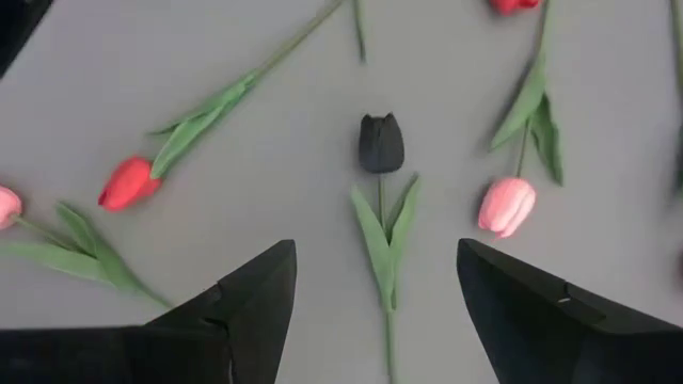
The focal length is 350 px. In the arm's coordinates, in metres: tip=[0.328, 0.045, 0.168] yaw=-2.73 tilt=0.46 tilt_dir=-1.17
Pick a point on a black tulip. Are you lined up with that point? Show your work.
Black tulip: at (380, 145)
Where the gripper would land: (355, 239)
Gap right in the picture ≈ 0.017 m
Gap up in the picture ≈ 0.070 m
Picture right, in the arm's axes = (cos(yaw), sin(yaw)) = (cos(-2.73), sin(-2.73)) = (-0.916, -0.400)
Picture up, in the arm's axes = (-sin(yaw), cos(yaw)) = (0.400, -0.916)
Move = gap right × picture right + gap up × picture up = 0.017 × (-0.916, -0.400) + 0.070 × (0.400, -0.916) = (0.012, -0.071) m
New position = tip + move = (0.328, 0.045) + (0.012, -0.071) = (0.340, -0.026) m
Distance to move = √(0.012² + (-0.071)²) = 0.072 m
Lined up (within 0.02 m)? 0.072 ≥ 0.02, so no
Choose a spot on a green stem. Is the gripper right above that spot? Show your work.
Green stem: at (19, 220)
Where the gripper would land: (355, 239)
Gap right in the picture ≈ -0.266 m
Gap up in the picture ≈ 0.013 m
Picture right, in the arm's axes = (cos(yaw), sin(yaw)) = (cos(-2.73), sin(-2.73)) = (-0.916, -0.400)
Picture up, in the arm's axes = (-sin(yaw), cos(yaw)) = (0.400, -0.916)
Move = gap right × picture right + gap up × picture up = -0.266 × (-0.916, -0.400) + 0.013 × (0.400, -0.916) = (0.249, 0.094) m
New position = tip + move = (0.328, 0.045) + (0.249, 0.094) = (0.577, 0.139) m
Distance to move = √(0.249² + 0.094²) = 0.266 m
Lined up (within 0.02 m)? 0.266 ≥ 0.02, so no
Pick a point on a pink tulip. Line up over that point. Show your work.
Pink tulip: at (510, 195)
Where the gripper would land: (355, 239)
Gap right in the picture ≈ 0.115 m
Gap up in the picture ≈ 0.033 m
Picture right, in the arm's axes = (cos(yaw), sin(yaw)) = (cos(-2.73), sin(-2.73)) = (-0.916, -0.400)
Picture up, in the arm's axes = (-sin(yaw), cos(yaw)) = (0.400, -0.916)
Move = gap right × picture right + gap up × picture up = 0.115 × (-0.916, -0.400) + 0.033 × (0.400, -0.916) = (-0.092, -0.076) m
New position = tip + move = (0.328, 0.045) + (-0.092, -0.076) = (0.236, -0.031) m
Distance to move = √((-0.092)² + (-0.076)²) = 0.119 m
Lined up already (within 0.02 m)? 0.119 ≥ 0.02, so no
